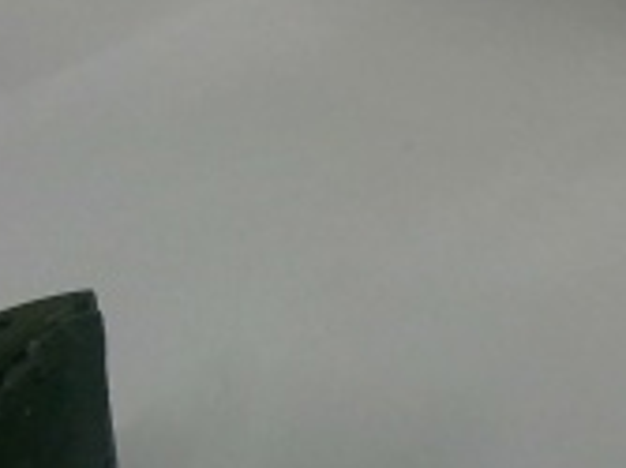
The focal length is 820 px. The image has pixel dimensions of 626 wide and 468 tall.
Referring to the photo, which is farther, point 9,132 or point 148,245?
point 9,132

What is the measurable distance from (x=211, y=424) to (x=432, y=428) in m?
0.042

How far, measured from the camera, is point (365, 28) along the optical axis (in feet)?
0.839

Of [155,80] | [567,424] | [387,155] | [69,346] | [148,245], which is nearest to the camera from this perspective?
[69,346]

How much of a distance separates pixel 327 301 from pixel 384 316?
1.3cm

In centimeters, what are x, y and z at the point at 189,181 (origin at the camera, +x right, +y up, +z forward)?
(-2.9, 1.2, 20.6)

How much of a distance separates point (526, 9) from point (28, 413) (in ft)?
0.763

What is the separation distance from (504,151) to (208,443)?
11.1cm

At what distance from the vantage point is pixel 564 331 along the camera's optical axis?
17.2cm

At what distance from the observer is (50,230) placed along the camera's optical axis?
194 mm

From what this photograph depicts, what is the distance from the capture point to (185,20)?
25.6 centimetres

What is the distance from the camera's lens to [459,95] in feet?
0.761

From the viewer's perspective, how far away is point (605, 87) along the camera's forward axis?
0.236 metres

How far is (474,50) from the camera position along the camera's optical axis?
0.248 metres

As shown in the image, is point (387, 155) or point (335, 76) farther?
point (335, 76)

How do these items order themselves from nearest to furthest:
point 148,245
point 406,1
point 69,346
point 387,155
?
point 69,346 → point 148,245 → point 387,155 → point 406,1

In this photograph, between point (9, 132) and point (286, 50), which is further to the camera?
point (286, 50)

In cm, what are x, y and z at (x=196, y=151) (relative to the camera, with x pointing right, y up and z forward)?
(-2.8, 2.0, 21.4)

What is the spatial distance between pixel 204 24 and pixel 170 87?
32 millimetres

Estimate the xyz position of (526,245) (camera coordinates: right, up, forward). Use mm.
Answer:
(51, -3, 191)

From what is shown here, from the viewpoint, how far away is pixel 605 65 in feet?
0.803

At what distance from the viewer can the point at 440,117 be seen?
0.225 meters
